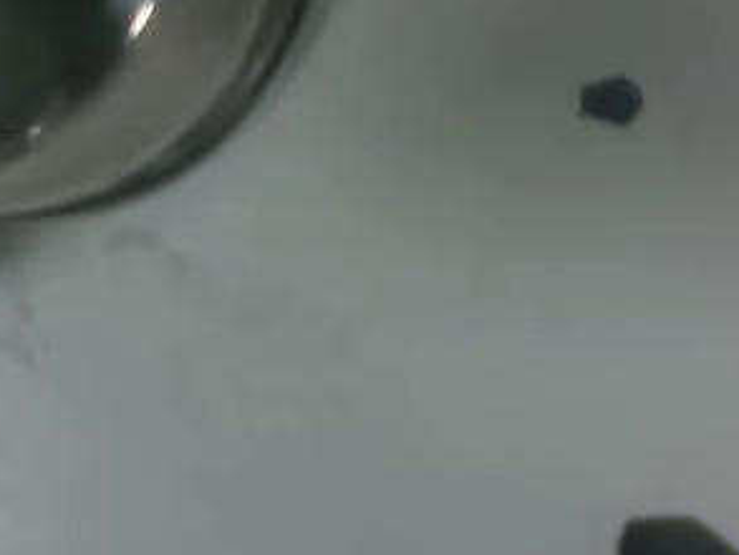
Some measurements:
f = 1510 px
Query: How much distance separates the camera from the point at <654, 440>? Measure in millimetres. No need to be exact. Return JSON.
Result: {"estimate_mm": 244}
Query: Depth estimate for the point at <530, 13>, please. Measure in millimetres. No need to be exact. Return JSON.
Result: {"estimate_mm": 237}
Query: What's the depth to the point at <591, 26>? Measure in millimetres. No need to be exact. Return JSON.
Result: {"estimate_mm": 237}
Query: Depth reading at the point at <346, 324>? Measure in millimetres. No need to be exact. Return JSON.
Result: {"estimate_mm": 241}
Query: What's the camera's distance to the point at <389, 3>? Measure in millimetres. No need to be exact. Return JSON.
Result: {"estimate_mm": 237}
